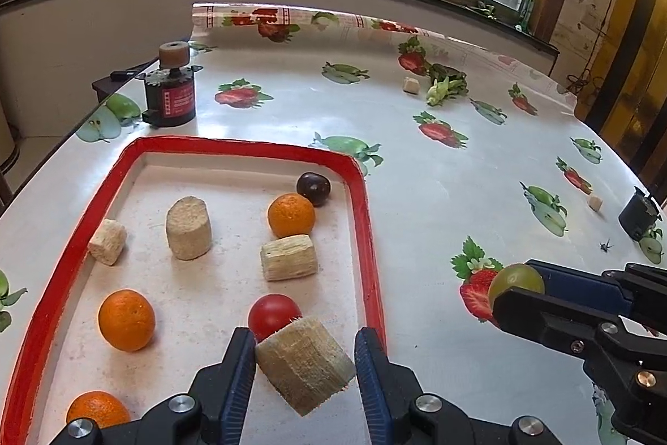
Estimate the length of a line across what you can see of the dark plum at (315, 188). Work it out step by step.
Real size ≈ 2.8 cm
Edge pixels: (300, 177), (328, 197)
Size in the image = sqrt((328 - 300)^2 + (197 - 177)^2) = 34 px
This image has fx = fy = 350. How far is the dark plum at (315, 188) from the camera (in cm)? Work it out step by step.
Distance = focal length * real size / size in the image = 350 * 2.8 / 34 = 28.8 cm
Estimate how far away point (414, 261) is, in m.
0.270
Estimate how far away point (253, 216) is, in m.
0.276
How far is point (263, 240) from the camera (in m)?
0.261
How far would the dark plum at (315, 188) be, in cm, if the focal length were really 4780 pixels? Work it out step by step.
Distance = focal length * real size / size in the image = 4780 * 2.8 / 34 = 393.6 cm
